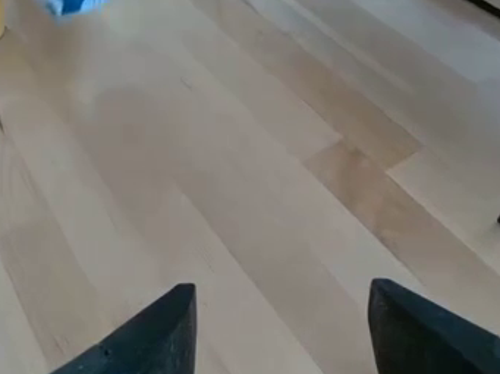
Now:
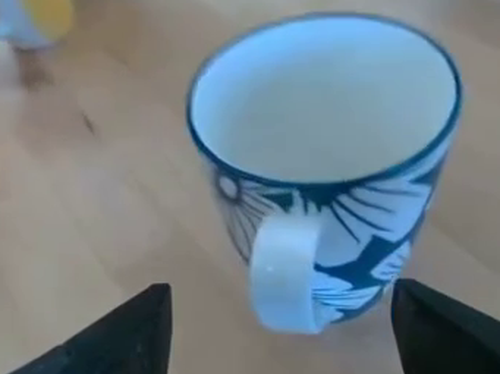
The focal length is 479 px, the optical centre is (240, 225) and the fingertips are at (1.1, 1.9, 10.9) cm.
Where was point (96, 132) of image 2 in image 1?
[4, 128]
